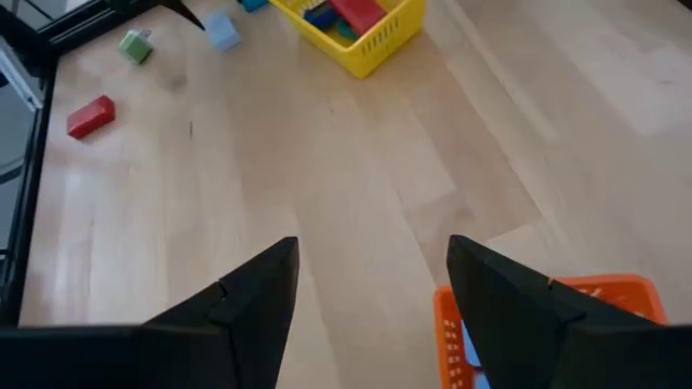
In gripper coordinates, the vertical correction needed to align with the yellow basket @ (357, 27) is 8.9 cm up.
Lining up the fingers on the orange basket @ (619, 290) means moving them 13.8 cm to the right and 6.0 cm down.
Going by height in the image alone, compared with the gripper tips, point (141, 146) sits higher.
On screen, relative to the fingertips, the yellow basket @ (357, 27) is higher.
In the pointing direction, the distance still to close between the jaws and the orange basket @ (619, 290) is 6.3 cm.
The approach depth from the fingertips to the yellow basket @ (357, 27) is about 29.6 cm.
